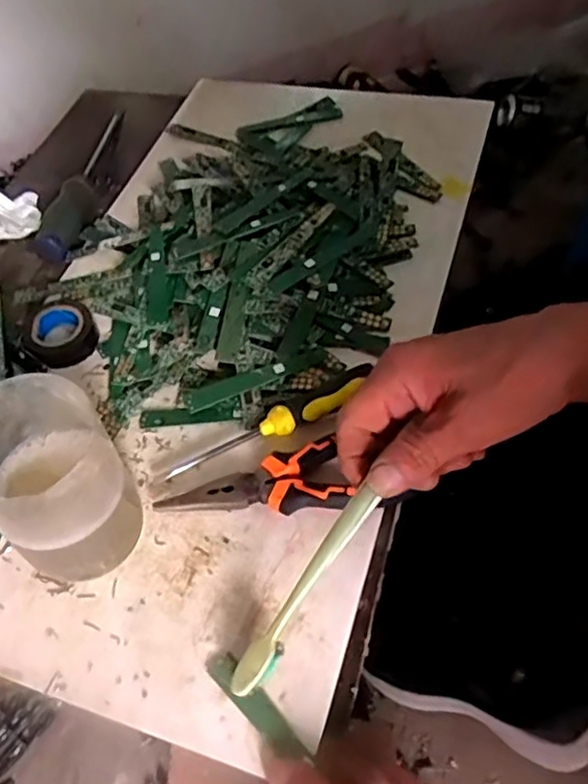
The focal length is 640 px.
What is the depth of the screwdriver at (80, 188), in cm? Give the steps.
Edge pixels: (123, 117), (33, 248)
True span parallel to the image plane ≈ 14.7 cm
Apparent span = √((123 - 33)² + (248 - 117)²) = 159 px
Distance from the camera = focal length · true span / apparent span = 640 · 14.7 / 159 = 59.2 cm
